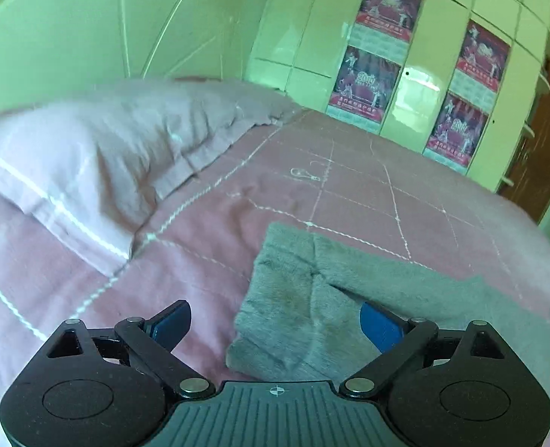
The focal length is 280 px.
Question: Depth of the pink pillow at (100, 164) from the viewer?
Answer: 245 mm

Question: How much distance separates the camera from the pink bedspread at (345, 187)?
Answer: 520 mm

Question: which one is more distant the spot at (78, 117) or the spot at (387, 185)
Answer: the spot at (387, 185)

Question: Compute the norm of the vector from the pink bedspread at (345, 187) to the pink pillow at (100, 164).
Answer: 413 mm

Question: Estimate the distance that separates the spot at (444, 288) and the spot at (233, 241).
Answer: 245 mm

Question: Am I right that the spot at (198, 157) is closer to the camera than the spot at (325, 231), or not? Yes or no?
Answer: no

